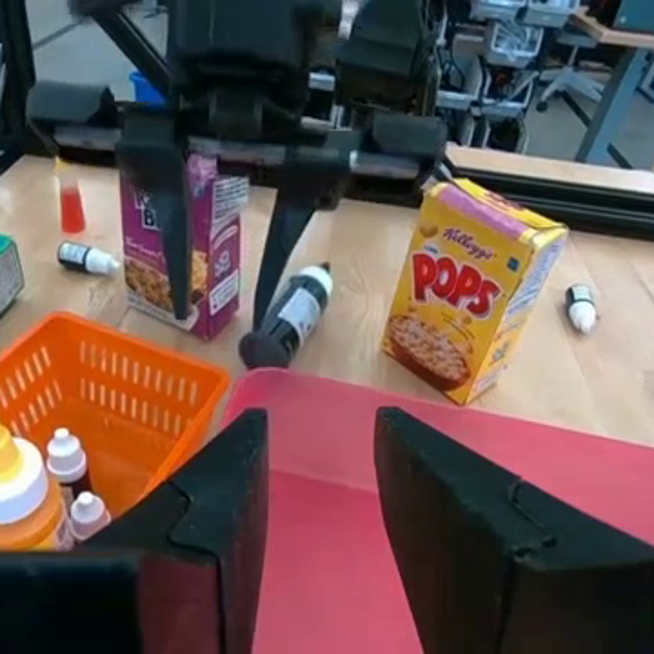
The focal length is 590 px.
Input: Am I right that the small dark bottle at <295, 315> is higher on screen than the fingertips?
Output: yes
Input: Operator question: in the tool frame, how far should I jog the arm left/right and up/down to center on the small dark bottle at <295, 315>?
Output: right: 0.9 cm, down: 7.0 cm
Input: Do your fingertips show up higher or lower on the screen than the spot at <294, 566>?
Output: higher
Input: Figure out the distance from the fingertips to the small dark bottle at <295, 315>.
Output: 27.6 cm
